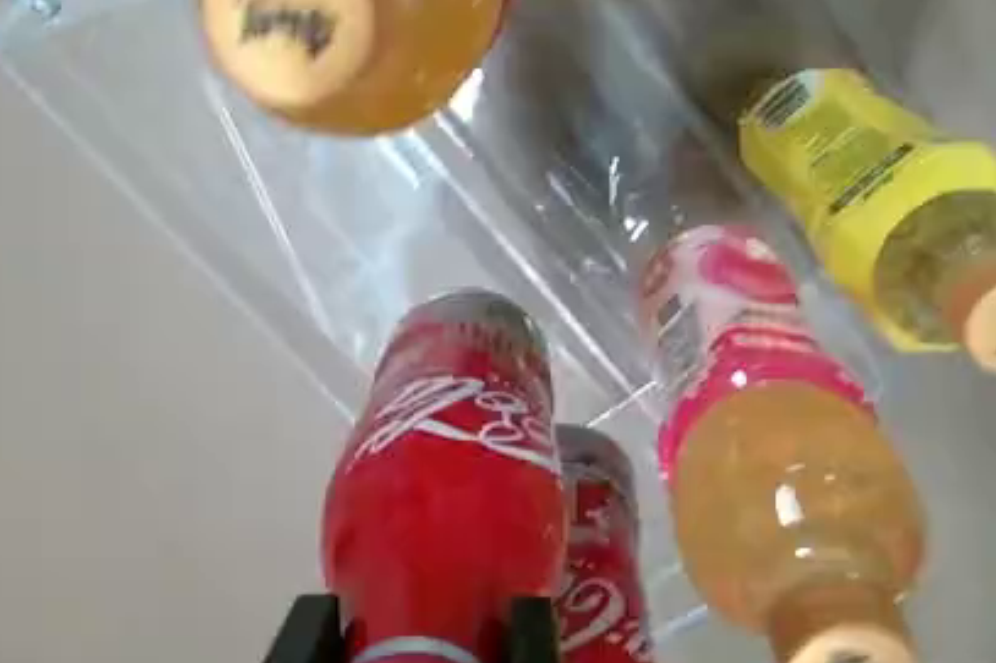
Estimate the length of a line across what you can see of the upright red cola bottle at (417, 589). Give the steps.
True size ≈ 4.0 cm
Opposite edges: (326, 585), (553, 596)
Size in the image = sqrt((553 - 326)^2 + (596 - 585)^2) = 227 px
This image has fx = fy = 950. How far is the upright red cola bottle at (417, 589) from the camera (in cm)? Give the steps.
Depth = focal length * true size / size in the image = 950 * 4.0 / 227 = 16.7 cm
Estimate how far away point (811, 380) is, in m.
0.273
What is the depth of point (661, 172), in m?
0.460
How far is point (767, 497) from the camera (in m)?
0.244
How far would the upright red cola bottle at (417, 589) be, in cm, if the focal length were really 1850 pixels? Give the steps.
Depth = focal length * true size / size in the image = 1850 * 4.0 / 227 = 32.6 cm
